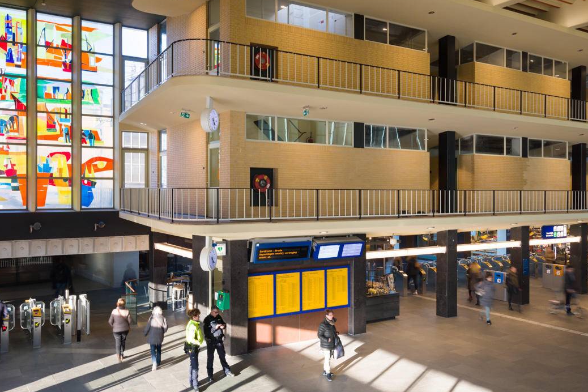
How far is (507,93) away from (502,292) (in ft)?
24.4

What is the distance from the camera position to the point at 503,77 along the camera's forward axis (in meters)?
16.7

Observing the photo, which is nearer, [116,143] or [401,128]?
[401,128]

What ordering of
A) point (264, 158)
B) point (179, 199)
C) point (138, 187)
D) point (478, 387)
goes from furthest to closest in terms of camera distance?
point (138, 187) > point (179, 199) > point (264, 158) > point (478, 387)

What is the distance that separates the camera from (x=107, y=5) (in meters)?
16.6

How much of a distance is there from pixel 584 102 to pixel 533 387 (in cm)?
1341

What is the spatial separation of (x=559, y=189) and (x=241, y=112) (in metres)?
13.6

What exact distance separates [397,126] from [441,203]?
2841 mm

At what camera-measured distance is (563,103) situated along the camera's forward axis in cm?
1848

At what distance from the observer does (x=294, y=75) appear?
1256 cm

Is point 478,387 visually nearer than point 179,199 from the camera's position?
Yes

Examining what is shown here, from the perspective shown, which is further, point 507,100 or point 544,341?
point 507,100

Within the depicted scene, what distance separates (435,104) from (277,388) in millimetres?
8314

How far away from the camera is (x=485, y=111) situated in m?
14.2

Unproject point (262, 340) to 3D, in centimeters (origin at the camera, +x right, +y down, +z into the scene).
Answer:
(-79, 364, 1251)

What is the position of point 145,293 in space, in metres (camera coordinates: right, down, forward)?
(-5.41, 3.52, 18.08)

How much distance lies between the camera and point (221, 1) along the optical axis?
12.0 m

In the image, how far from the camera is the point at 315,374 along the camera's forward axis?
414 inches

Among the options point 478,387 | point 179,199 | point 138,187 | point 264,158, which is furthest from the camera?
point 138,187

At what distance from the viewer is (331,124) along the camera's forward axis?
13.6m

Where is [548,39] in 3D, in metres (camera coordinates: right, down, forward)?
(8.55, -5.26, 15.84)

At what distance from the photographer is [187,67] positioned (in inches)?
556

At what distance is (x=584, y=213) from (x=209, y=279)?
44.2ft
